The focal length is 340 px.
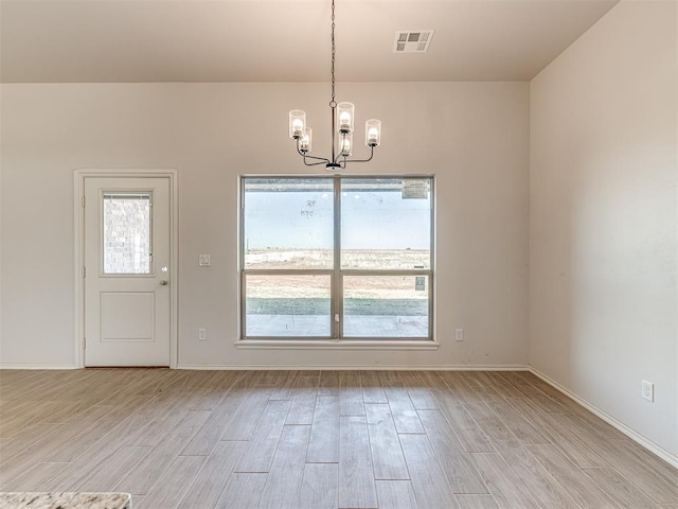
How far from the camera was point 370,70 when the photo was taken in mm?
3479

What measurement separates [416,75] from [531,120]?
4.37 ft

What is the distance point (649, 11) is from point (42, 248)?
5760 millimetres

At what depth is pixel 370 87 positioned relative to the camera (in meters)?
3.74

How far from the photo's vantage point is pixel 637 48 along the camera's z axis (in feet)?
7.98

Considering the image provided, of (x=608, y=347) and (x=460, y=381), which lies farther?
(x=460, y=381)

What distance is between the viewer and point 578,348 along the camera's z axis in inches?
118

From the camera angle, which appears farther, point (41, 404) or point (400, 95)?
point (400, 95)

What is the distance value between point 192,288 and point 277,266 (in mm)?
948

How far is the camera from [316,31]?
2.85 metres

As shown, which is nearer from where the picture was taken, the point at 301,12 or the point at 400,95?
the point at 301,12

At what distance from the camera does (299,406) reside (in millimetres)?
2895

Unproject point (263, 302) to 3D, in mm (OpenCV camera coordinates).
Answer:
(-861, 548, 3916)

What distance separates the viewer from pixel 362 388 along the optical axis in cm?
327

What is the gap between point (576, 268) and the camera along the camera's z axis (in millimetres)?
3029

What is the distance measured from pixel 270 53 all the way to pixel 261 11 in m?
0.55

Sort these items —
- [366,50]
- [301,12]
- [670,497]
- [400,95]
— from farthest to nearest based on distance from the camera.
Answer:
[400,95]
[366,50]
[301,12]
[670,497]

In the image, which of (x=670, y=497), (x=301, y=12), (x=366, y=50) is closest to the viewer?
(x=670, y=497)

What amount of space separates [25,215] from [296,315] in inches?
124

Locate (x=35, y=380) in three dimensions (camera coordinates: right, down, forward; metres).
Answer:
(-3.06, 1.27, 3.48)

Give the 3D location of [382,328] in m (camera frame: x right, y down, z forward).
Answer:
(0.50, 0.83, 3.88)

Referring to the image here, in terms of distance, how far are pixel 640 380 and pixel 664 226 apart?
1.07 meters

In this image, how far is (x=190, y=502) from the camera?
1.84 metres
